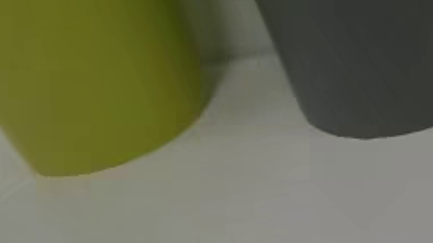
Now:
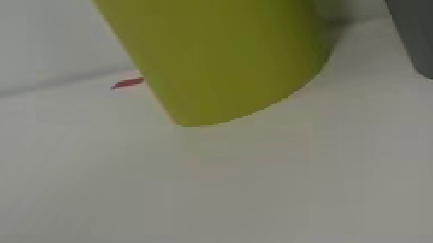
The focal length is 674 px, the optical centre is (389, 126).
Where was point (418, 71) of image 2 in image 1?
[309, 121]
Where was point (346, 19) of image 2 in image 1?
[226, 56]
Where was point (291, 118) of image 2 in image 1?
[171, 171]
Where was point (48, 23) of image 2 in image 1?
out of view
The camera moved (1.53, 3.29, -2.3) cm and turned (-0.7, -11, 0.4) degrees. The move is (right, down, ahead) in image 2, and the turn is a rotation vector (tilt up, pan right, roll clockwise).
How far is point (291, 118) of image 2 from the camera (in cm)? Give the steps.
Same point in image 1: (171, 171)
Lens distortion: small
Corrected for the turn = (171, 171) rotated by (0.7, 11, -0.4) degrees = (308, 162)
Shift in y = 162 - 118 = 44 px
Pixels from centre = 162 - 126 = 36 px
Depth = (focal length * move down - pixels from centre * move ahead) / shift = (674 * 3.29 - 36 * (-2.3)) / 44 = (2217.46 - (-82.8)) / 44 = 2300.26 / 44 = 52.3 cm
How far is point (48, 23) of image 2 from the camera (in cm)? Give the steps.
Same point in image 1: out of view, so can't triangulate
Estimated depth: about 77.6 cm
